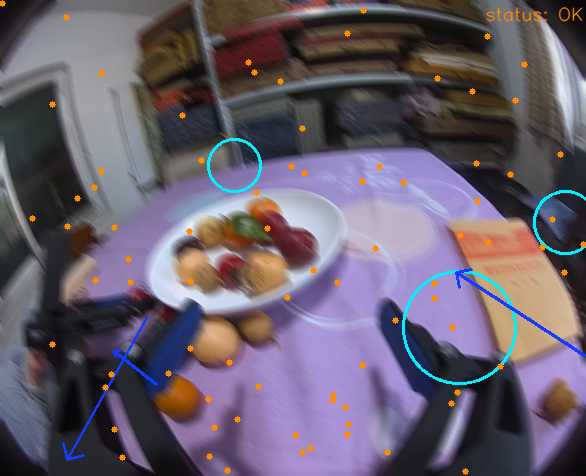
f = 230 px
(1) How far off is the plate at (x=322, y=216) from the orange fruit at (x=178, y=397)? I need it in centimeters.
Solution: roughly 26.7 cm
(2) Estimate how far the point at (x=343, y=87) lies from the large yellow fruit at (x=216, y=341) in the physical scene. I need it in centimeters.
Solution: roughly 146.9 cm
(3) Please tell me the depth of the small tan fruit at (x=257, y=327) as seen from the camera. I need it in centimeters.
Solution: roughly 18.1 cm
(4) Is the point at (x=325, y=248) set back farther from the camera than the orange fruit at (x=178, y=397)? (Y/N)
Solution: Y
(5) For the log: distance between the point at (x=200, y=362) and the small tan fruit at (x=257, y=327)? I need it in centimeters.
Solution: roughly 7.1 cm
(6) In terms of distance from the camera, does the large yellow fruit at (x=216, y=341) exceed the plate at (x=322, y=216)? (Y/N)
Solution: N
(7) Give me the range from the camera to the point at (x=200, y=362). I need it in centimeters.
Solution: roughly 17.9 cm
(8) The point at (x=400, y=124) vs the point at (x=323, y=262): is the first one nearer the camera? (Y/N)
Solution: N
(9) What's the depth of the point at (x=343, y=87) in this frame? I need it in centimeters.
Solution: roughly 112.7 cm
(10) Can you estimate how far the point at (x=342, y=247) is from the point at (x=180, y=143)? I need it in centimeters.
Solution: roughly 170.3 cm
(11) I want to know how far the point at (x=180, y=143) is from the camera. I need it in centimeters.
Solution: roughly 148.8 cm
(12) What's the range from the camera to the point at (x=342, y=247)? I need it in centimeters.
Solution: roughly 27.9 cm
